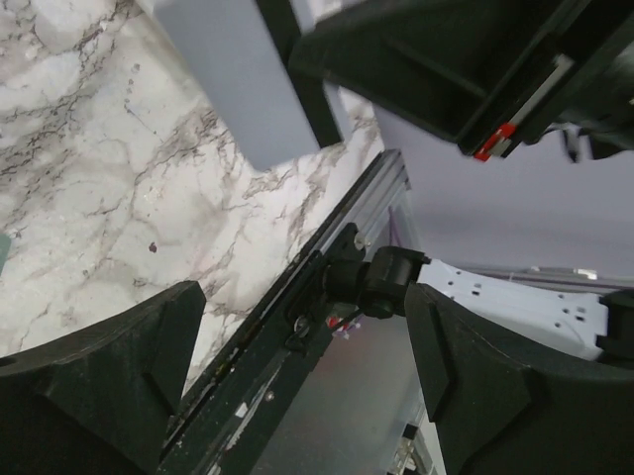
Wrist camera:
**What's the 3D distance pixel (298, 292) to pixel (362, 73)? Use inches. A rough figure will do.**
16 inches

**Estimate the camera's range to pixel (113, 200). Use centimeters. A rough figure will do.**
32 centimeters

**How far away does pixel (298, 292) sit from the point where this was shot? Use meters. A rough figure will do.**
0.52 meters

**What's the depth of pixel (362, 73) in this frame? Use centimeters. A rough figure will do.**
16 centimeters

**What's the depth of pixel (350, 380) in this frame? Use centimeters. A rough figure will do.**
64 centimeters

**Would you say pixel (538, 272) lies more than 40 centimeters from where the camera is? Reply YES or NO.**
YES

